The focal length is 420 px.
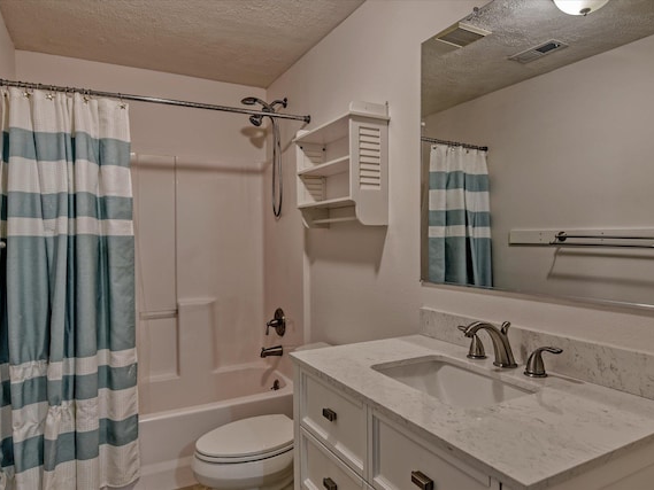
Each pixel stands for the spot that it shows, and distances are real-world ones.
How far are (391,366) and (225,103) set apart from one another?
2.45m

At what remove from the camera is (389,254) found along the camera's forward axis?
1809 mm

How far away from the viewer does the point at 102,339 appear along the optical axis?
6.64 feet

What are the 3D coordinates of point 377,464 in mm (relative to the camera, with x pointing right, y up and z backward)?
(120, -519, -996)

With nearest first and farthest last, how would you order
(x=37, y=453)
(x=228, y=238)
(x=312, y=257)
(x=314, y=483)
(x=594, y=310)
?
(x=594, y=310) < (x=314, y=483) < (x=37, y=453) < (x=312, y=257) < (x=228, y=238)

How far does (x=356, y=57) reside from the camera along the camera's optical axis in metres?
2.01

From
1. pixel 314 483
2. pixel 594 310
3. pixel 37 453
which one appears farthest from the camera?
pixel 37 453

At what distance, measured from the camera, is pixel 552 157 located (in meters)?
1.19

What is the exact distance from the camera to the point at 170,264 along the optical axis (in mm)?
2911

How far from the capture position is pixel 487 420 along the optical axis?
0.85 meters

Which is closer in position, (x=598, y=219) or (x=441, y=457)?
(x=441, y=457)

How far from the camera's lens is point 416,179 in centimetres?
165

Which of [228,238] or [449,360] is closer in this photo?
[449,360]

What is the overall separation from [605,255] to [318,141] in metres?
1.44

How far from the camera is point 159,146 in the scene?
2873 mm

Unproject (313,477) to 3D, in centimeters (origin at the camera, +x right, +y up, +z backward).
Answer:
(-4, -70, -128)

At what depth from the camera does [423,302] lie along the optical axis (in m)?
1.62

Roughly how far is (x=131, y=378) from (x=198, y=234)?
3.90ft

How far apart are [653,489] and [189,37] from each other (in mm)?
2631

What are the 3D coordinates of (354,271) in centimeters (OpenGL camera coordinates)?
(14, -13, -205)

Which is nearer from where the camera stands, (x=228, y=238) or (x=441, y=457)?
(x=441, y=457)

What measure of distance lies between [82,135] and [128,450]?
1.49 meters

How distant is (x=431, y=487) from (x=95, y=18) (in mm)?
2504
